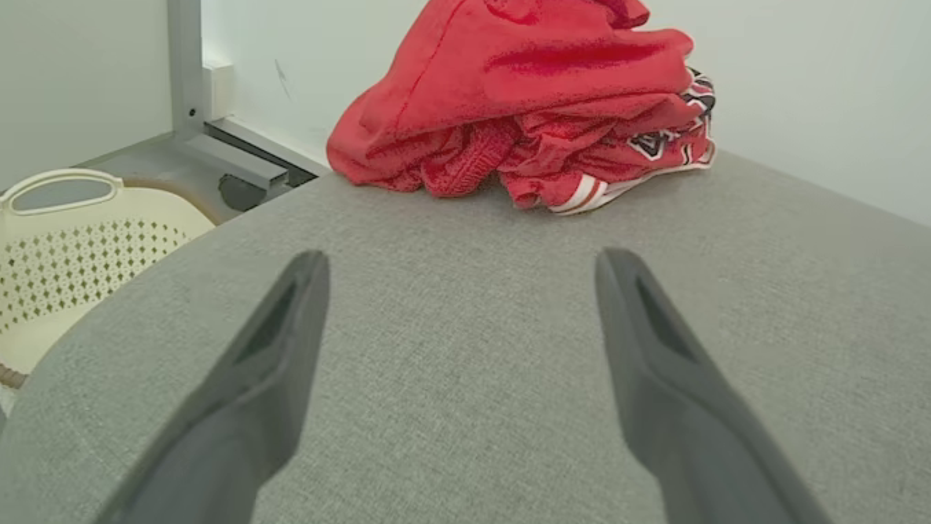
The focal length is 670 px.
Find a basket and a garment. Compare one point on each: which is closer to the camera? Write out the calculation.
Basket: at (48, 259), depth ≈ 77.8 cm
Garment: at (530, 87), depth ≈ 35.7 cm
Depths: 35.7 < 77.8
Closer: garment
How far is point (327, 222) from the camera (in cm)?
39.1
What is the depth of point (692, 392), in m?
0.078
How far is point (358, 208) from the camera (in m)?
0.405
